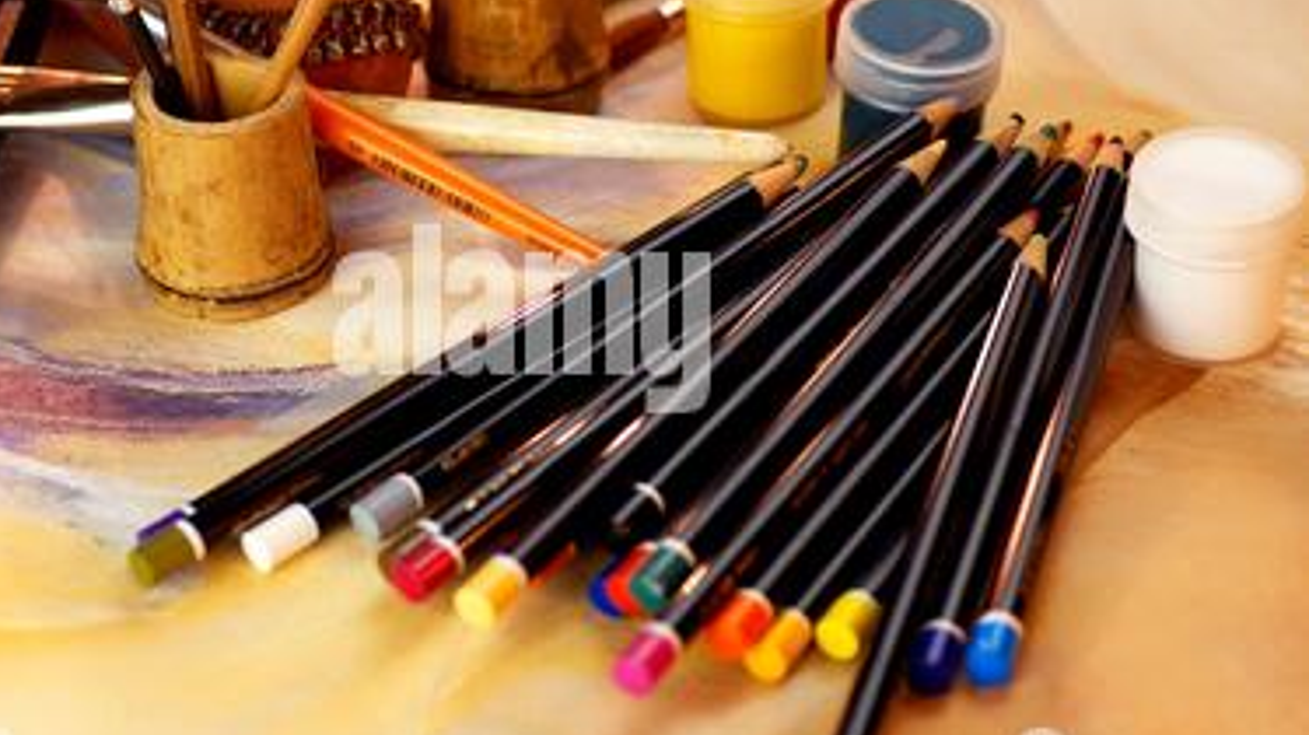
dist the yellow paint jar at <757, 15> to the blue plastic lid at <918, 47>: 3.9 centimeters.
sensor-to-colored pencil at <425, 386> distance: 66.1 centimeters.
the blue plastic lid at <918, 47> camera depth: 72.3 centimeters.
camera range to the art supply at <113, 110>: 73.1 centimeters.
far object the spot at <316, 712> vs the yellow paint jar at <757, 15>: The yellow paint jar at <757, 15>.
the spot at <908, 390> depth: 65.4 centimeters.
